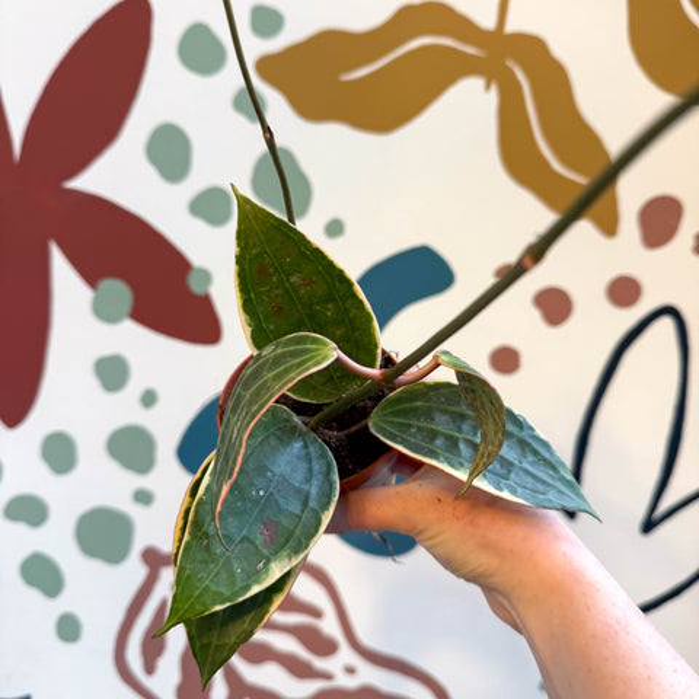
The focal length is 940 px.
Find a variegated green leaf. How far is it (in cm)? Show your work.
Location: (255, 519)
Edge pixels: (159, 632), (313, 434)
Apparent size = √((313 - 159)² + (632 - 434)²) = 251 px
Real size ≈ 13.5 cm
Distance = focal length · real size / apparent size = 940 · 13.5 / 251 = 50.6 cm
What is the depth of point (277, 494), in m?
0.512
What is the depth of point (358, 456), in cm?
57.5
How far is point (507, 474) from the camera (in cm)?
53.3
